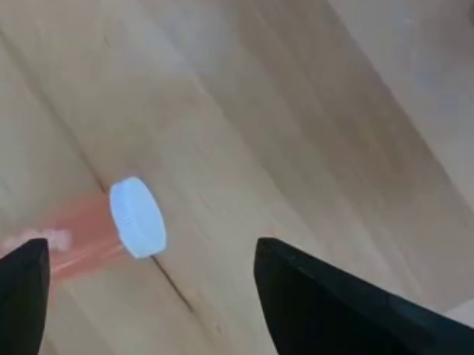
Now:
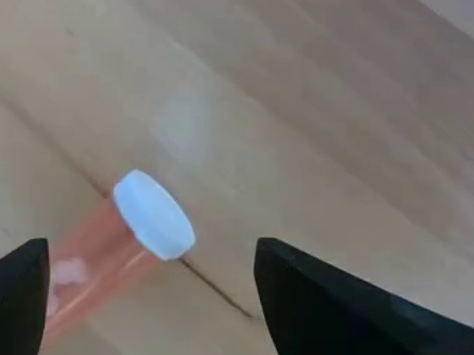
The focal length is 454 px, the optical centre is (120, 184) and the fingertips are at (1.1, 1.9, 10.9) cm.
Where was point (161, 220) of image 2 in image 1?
[141, 223]
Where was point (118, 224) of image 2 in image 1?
[106, 218]
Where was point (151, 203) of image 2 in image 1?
[137, 206]
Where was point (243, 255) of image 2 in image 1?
[202, 259]
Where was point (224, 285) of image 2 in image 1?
[179, 281]
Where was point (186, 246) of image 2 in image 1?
[157, 249]
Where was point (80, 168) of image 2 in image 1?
[82, 153]
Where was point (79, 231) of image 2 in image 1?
[71, 209]
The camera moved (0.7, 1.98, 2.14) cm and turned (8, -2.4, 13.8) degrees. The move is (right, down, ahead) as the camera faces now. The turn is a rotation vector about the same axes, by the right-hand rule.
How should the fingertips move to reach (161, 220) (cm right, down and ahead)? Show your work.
Match in image 1: (141, 223)
Lens distortion: small
With the camera's turn undone = (141, 223) rotated by (-8, 2.4, -13.8) degrees = (177, 279)
Shift in y = 279 - 220 = 59 px
Pixels from centre = 279 - 184 = 95 px
Depth = (focal length * move down - pixels from centre * move ahead) / shift = (454 * 1.98 - 95 * 2.14) / 59 = (898.92 - 203.3) / 59 = 695.62 / 59 = 11.8 cm
Right of the camera = (x - centre x) * depth / focal length = (161 - 120) * 11.8 / 454 = 1.1 cm
Down from the camera = (y - centre y) * depth / focal length = (220 - 184) * 11.8 / 454 = 0.9 cm
From the fingertips = (right, down, depth) - fingertips = (1.1, 0.9, 11.8) - (1.1, 1.9, 10.9) = (0.0, -1.0, 0.9) cm
Between the fingers? maybe
